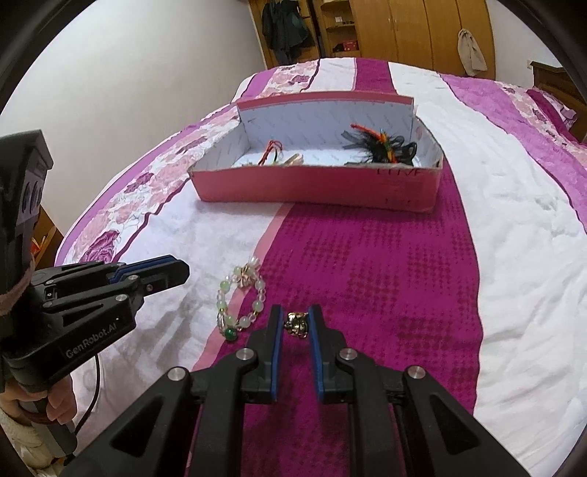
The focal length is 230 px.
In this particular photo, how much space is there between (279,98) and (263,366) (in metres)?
0.34

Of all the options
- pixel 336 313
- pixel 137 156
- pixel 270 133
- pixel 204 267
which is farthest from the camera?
pixel 137 156

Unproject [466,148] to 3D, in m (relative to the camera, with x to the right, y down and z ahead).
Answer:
(0.284, -0.175, 0.257)

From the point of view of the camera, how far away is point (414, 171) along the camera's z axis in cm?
16.2

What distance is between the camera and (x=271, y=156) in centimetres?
31.5

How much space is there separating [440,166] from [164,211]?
336 mm

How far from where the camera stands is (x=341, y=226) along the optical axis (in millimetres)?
193

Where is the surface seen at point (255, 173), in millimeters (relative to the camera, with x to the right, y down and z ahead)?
(-37, -78, 206)

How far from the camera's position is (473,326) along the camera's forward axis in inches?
4.30

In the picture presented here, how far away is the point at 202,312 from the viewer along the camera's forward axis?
16.5 cm

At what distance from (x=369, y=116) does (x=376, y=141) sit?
0.289ft

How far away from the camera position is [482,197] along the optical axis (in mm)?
181

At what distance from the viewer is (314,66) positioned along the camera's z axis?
896 mm

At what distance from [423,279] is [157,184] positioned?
44.8cm

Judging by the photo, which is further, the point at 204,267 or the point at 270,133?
the point at 270,133

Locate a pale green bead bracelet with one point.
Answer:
(240, 296)

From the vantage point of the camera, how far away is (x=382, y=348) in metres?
0.12

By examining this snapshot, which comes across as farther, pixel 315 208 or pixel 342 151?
pixel 342 151

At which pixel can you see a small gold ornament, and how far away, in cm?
(297, 324), 11.2 cm
